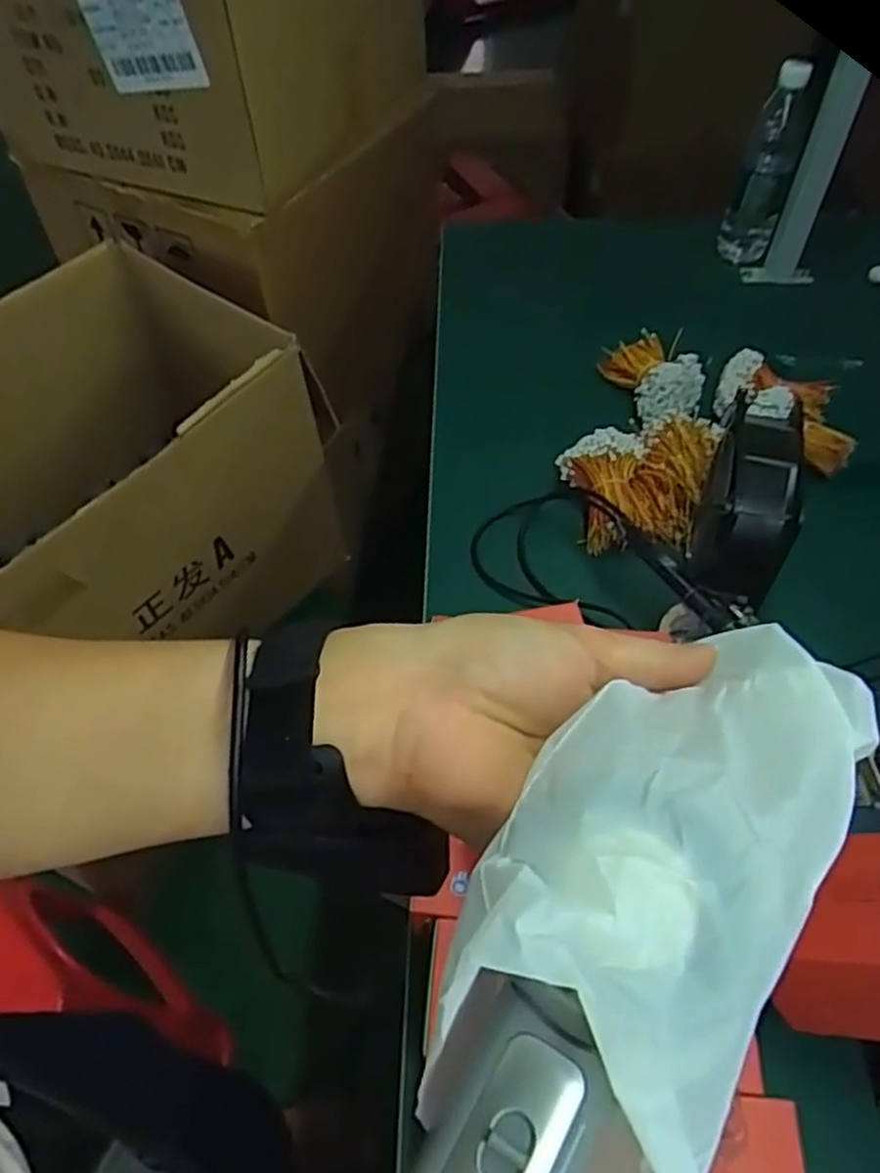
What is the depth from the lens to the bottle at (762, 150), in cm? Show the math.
Opposite edges: (804, 59), (734, 265)
Actual span across the line of sight ~ 26.6 cm
Span in the image = sqrt((804 - 734)**2 + (265 - 59)**2) = 218 px
Focal length ~ 770 px
Depth = focal length * actual span / span in the image = 770 * 26.6 / 218 = 94.0 cm
